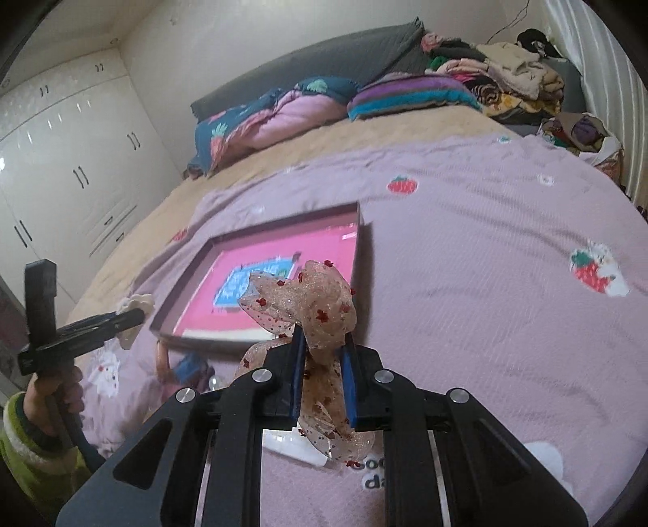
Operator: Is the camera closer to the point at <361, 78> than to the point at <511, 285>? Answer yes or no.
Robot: No.
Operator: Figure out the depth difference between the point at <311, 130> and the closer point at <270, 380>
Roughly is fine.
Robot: 1.13 meters.
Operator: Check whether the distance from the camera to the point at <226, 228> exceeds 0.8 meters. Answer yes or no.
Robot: No.
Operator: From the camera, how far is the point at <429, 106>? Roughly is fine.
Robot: 0.87 meters.
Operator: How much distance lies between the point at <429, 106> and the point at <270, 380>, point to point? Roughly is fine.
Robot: 1.21 meters.
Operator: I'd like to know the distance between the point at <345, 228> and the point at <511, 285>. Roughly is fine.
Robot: 0.25 meters.
